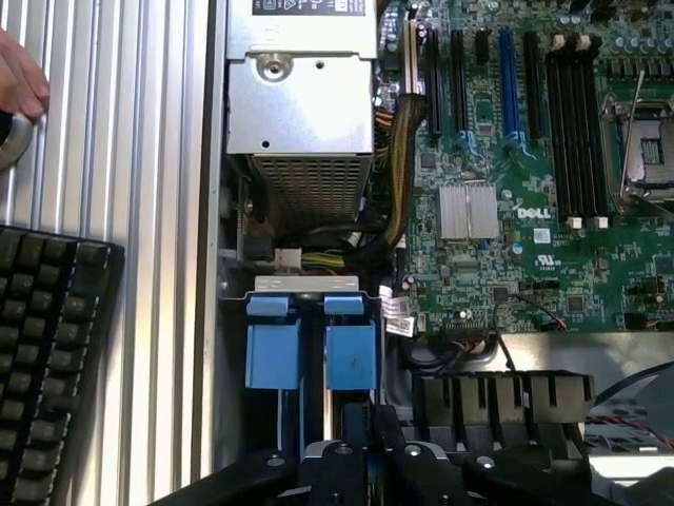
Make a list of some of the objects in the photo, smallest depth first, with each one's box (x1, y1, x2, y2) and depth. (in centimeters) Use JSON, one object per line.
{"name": "silver power supply", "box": [226, 0, 377, 231], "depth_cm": 17.9}
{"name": "silver heat sink", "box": [253, 156, 371, 229], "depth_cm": 22.9}
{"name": "black keyboard", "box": [0, 226, 123, 505], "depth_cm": 30.0}
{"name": "silver heat sink", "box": [438, 183, 499, 240], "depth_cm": 31.4}
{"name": "green motherboard", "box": [403, 0, 674, 332], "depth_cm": 31.8}

